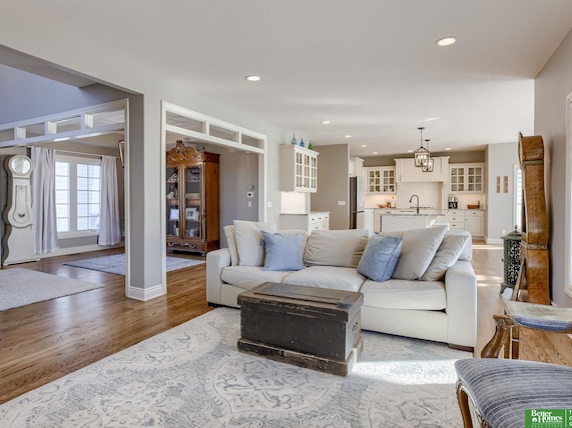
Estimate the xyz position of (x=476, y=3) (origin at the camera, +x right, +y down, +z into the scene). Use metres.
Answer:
(1.38, -1.53, 2.57)

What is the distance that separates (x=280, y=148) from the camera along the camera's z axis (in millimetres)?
6867

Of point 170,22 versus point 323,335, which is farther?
point 170,22

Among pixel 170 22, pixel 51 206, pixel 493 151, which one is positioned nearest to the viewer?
pixel 170 22

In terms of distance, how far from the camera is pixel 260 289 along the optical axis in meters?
2.71

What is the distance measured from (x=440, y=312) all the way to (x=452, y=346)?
0.86ft

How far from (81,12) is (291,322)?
2817mm

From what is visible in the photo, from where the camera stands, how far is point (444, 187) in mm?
10328

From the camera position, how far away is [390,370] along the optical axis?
7.71 feet

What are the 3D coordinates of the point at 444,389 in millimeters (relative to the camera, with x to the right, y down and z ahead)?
(947, 1054, 2119)

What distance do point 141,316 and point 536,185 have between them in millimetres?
4070

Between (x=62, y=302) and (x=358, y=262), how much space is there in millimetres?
3285

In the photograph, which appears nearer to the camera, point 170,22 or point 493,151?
point 170,22

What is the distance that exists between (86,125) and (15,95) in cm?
202

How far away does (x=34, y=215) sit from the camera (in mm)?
6410

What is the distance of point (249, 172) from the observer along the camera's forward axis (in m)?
6.96

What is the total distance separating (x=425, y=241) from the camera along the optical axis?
10.3 feet

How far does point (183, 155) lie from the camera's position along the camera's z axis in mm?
7116

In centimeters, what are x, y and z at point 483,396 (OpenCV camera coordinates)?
(67, 62, 121)

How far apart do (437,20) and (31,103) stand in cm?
548

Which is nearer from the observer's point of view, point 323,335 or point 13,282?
point 323,335

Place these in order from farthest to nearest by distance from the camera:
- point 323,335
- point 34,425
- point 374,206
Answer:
point 374,206
point 323,335
point 34,425

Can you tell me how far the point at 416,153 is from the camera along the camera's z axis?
21.8 ft
